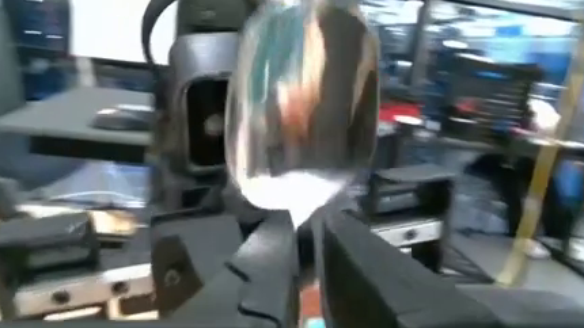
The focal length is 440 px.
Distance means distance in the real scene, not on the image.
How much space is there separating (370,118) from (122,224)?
54.4 centimetres

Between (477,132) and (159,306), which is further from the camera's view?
(477,132)

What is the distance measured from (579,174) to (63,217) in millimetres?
3330

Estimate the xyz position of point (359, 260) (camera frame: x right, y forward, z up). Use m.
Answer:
(0.011, 0.077, -0.017)

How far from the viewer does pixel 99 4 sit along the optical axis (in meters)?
2.641

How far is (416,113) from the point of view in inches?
93.93

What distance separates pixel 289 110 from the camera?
0.130m

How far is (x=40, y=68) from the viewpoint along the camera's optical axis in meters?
3.022

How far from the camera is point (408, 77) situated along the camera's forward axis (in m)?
3.488

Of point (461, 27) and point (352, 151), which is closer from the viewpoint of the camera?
point (352, 151)

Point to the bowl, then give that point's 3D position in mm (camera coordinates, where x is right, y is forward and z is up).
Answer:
(307, 111), at (4, 131, 16)

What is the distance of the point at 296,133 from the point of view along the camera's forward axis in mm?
132

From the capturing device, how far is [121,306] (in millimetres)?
167

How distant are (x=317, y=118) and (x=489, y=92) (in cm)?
222.0

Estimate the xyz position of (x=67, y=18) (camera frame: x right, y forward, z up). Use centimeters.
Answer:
(-157.6, 296.4, 102.3)

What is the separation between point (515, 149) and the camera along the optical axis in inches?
87.96

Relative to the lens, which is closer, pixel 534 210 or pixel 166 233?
pixel 166 233

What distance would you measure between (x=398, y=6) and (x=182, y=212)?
11.493 ft
